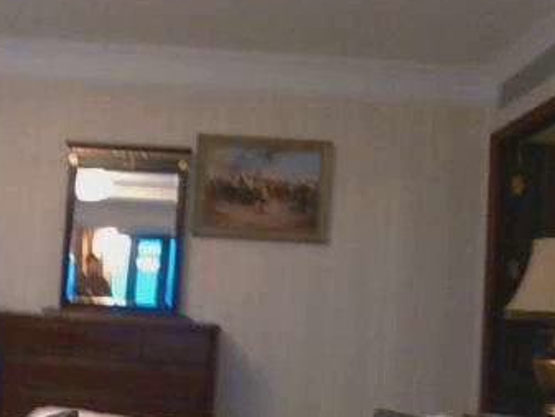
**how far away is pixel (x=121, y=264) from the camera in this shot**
The z-distance from the camera to pixel (x=121, y=264) is 143.2 inches.

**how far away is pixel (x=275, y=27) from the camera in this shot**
The z-distance from the camera to pixel (x=275, y=27) is 140.1 inches.

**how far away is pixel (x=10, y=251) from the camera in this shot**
The z-distance from the camera to pixel (x=10, y=251) is 141.3 inches.

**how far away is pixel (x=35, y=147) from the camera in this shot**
The z-distance from the camera to pixel (x=35, y=147) is 145.8 inches.

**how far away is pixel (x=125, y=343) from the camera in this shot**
The z-distance from the camera to pixel (x=125, y=343) is 123.6 inches.

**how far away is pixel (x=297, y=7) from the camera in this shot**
The z-distance from the camera to pixel (x=297, y=7) is 131.8 inches.

